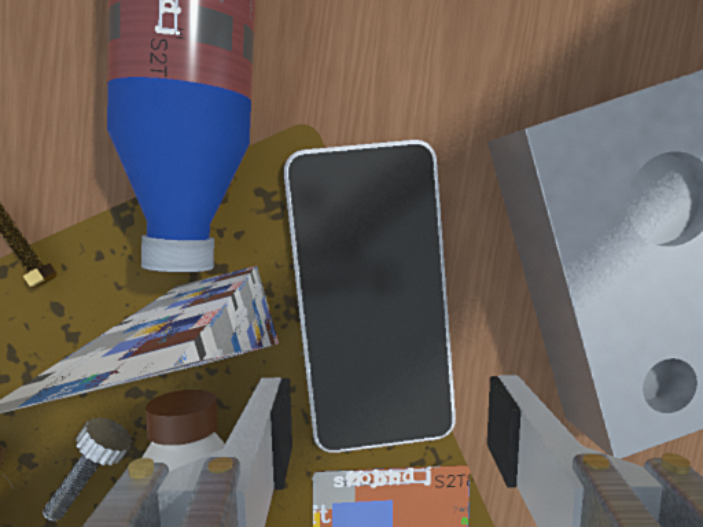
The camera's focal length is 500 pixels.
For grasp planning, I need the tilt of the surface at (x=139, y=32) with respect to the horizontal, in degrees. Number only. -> 19
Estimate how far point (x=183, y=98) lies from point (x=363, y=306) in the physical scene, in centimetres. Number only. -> 12.6
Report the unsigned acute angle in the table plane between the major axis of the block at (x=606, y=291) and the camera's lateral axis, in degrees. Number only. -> 72
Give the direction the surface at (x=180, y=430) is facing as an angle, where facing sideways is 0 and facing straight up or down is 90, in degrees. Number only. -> 79
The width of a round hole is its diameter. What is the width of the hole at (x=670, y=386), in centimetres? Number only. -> 2.6
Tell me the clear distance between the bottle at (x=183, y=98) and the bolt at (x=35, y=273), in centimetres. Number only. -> 5.2
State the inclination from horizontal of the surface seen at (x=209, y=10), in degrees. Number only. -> 32
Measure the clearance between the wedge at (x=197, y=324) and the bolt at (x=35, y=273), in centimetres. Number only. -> 5.5
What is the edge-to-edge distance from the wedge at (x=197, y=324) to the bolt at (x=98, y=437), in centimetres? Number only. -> 5.0
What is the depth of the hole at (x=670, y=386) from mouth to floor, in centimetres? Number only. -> 1.6
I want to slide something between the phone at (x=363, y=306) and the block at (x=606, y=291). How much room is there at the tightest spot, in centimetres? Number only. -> 2.9
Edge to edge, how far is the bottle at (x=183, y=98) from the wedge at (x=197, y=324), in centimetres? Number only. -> 0.6
